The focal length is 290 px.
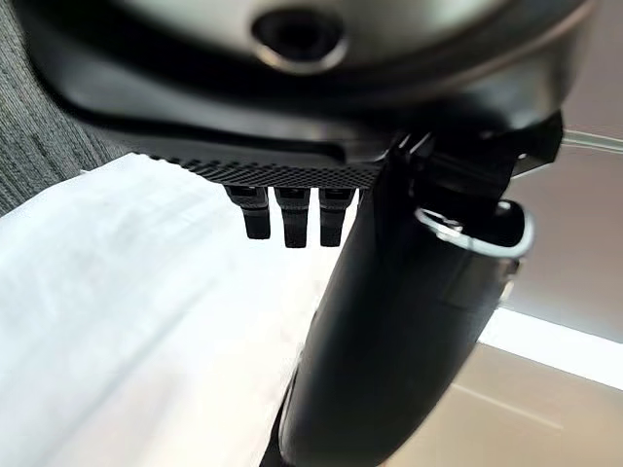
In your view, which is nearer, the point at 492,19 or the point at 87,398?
the point at 492,19

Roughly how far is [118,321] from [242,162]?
24.4cm

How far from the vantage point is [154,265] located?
0.913 ft

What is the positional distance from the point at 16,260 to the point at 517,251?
14.66 inches

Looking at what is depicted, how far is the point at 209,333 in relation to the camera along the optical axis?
0.850ft

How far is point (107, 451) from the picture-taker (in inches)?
7.94

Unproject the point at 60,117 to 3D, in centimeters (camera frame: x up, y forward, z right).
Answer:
(28.1, 65.0, -58.3)

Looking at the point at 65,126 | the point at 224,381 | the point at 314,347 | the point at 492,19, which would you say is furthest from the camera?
the point at 65,126

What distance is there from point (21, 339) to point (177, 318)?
0.11 m

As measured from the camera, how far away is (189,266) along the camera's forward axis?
28.3 centimetres

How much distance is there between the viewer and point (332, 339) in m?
0.06

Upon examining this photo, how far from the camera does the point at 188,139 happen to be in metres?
0.06

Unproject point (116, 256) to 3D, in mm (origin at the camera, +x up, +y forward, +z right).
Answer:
(-11, 278, -195)

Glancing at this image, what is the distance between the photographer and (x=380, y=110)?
5.1 cm

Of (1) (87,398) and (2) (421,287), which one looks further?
(1) (87,398)

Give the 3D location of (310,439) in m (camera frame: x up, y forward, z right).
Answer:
(-0.048, 0.074, -0.004)

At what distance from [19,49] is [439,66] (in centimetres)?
86.5

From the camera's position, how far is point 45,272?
0.848ft

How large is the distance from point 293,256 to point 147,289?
14.7 cm

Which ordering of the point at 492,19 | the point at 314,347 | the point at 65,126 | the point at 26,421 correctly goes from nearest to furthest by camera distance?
the point at 492,19 < the point at 314,347 < the point at 26,421 < the point at 65,126

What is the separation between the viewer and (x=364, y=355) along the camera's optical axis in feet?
0.20

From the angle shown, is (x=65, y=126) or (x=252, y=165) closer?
(x=252, y=165)

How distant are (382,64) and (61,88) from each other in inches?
2.04
